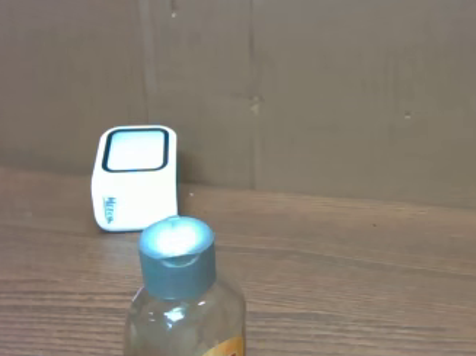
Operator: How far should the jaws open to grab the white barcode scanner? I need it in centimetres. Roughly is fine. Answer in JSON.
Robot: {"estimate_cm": 9}
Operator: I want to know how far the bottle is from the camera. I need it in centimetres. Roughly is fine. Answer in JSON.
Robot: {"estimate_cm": 20}
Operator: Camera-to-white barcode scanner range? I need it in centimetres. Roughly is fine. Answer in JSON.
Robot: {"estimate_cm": 51}
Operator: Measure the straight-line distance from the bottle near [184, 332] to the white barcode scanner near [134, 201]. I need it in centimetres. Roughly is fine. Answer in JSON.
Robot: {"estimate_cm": 35}
